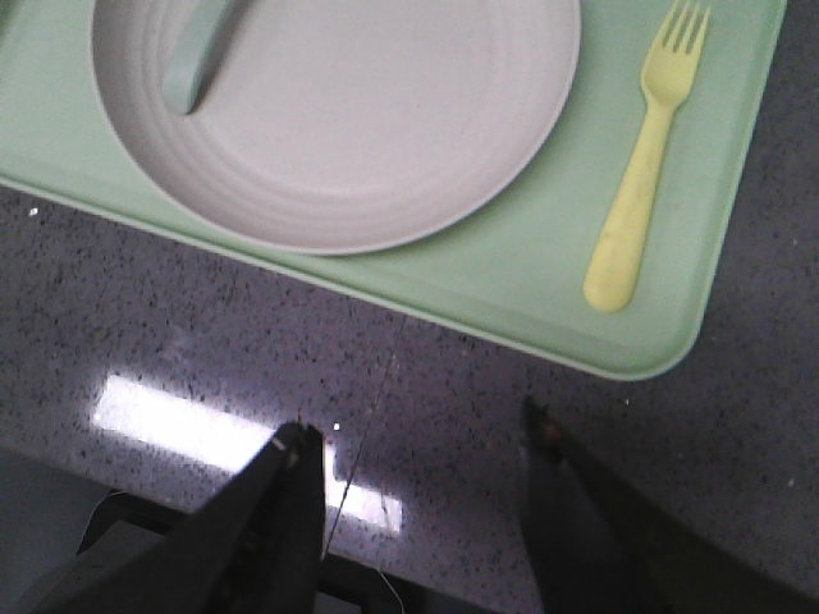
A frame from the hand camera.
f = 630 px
**Question:** After a quarter turn to the left, which edge would the fork at (672, 60) be closer to, the top or bottom?
**Answer:** top

**Question:** Relative to the fork at (672, 60), which way, left or right in the camera view, is the gripper's sideways misalignment?
**Answer:** left

